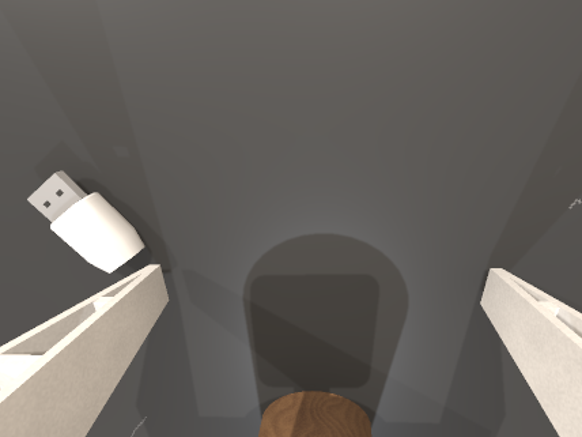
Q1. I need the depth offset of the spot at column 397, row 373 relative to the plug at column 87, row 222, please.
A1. Approx. 0.9 inches

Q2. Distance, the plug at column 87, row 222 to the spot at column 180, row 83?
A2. Approx. 1.8 inches

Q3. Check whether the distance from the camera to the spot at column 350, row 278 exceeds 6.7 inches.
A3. No

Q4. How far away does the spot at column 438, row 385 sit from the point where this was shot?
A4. Approx. 4.7 inches

